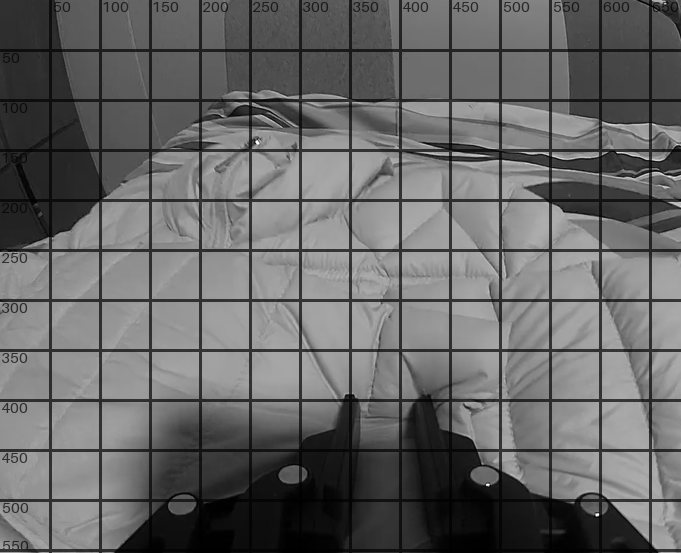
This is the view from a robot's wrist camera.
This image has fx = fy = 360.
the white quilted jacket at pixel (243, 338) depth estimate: 127 millimeters
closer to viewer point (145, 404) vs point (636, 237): point (145, 404)
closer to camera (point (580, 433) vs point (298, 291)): point (580, 433)
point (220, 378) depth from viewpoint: 114 millimeters
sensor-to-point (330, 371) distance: 114 millimeters
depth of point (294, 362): 118 millimeters
